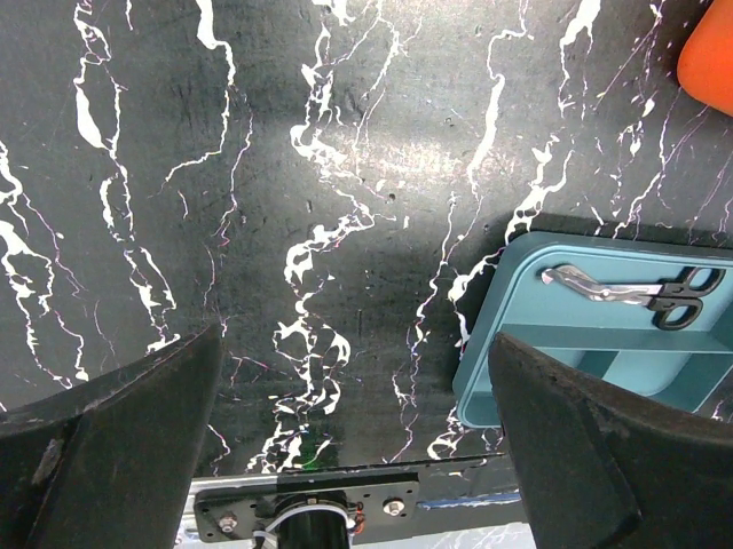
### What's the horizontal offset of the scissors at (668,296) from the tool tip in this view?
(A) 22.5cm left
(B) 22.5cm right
B

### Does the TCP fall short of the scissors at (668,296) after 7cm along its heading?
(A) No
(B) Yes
B

